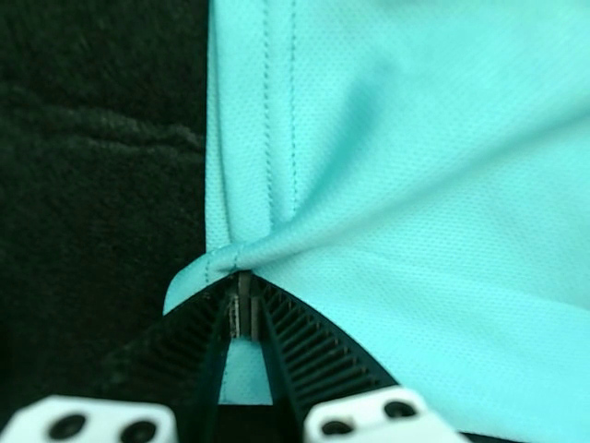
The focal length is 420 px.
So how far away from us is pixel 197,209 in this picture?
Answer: 140mm
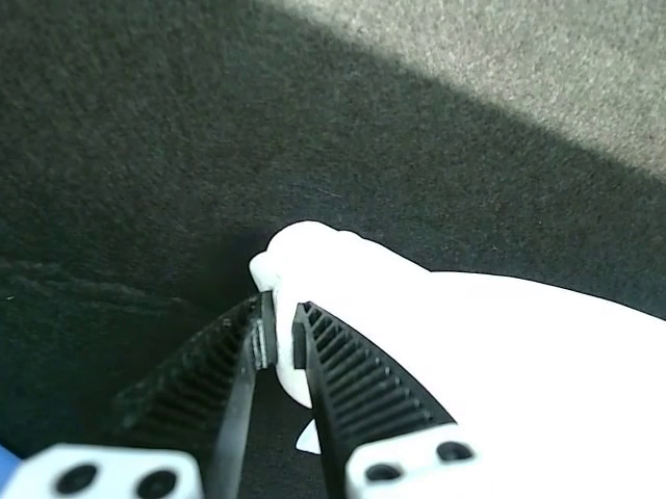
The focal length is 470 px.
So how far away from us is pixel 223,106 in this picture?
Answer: 154mm
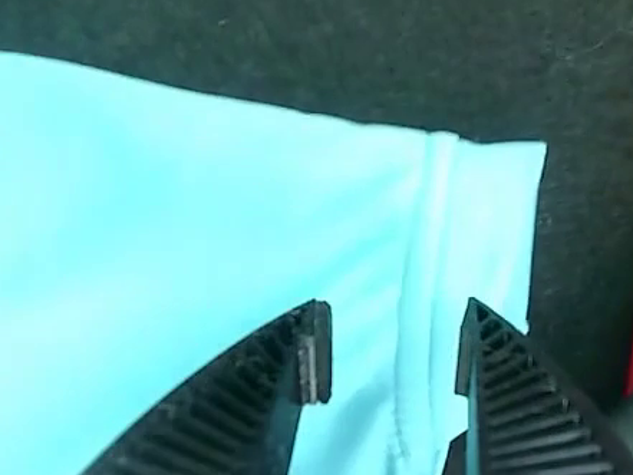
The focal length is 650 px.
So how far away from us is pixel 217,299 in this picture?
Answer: 152mm
